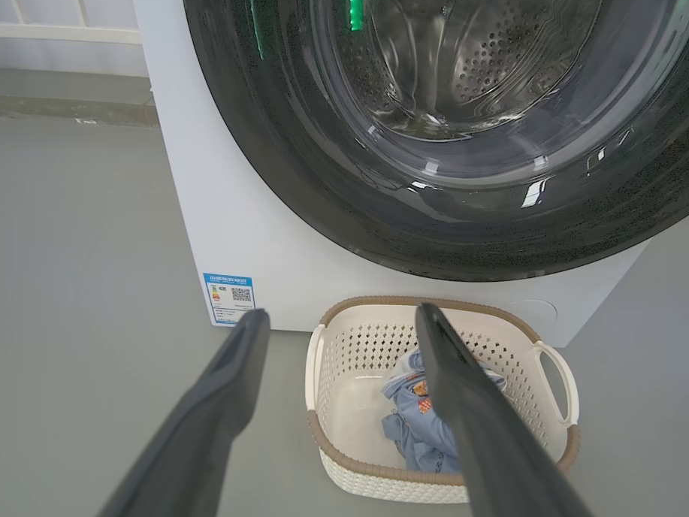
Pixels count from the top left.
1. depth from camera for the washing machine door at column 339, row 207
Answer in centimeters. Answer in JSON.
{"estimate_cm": 38.0}
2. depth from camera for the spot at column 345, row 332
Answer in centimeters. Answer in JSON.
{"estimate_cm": 49.0}
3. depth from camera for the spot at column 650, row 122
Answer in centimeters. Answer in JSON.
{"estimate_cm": 31.2}
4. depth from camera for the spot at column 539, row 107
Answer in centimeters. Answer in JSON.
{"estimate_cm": 37.2}
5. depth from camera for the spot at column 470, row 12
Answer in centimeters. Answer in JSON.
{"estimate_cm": 32.7}
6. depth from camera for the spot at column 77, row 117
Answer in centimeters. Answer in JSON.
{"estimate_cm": 108.3}
